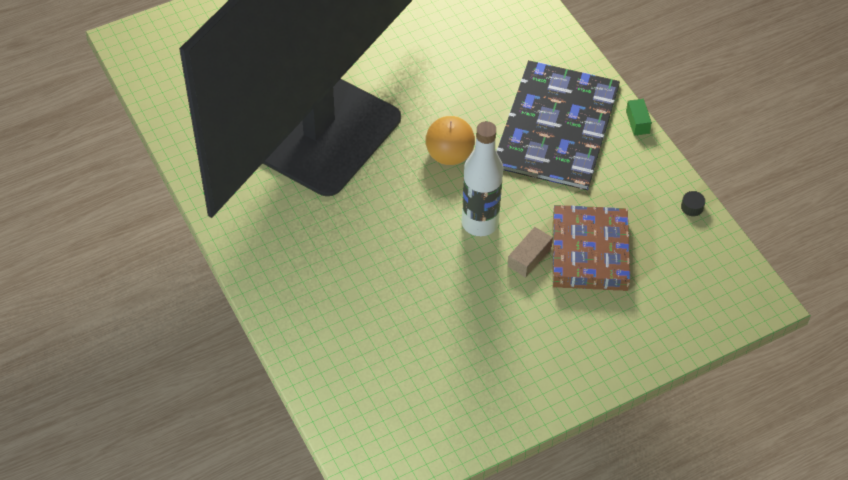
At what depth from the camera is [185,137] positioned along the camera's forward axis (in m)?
2.585

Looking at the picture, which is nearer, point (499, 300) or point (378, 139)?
point (499, 300)

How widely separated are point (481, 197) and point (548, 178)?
0.190 m

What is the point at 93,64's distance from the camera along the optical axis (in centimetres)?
380.5

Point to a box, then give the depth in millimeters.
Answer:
[590,248], 2425 millimeters

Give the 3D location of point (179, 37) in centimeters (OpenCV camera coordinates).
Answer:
(-42.8, -35.4, 271.5)

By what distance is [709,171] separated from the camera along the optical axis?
11.921ft

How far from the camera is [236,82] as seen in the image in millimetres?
2214

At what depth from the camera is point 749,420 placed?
3.249 metres

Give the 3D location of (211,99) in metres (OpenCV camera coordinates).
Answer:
(-0.297, -0.197, 2.174)

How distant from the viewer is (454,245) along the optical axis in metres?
2.463

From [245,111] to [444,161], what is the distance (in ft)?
1.269

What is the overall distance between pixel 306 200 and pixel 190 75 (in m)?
0.464

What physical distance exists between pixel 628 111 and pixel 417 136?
14.08 inches

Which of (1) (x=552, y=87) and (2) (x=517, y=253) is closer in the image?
(2) (x=517, y=253)

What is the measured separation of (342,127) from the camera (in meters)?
2.588

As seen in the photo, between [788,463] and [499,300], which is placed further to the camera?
[788,463]

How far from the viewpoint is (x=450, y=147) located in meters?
2.501
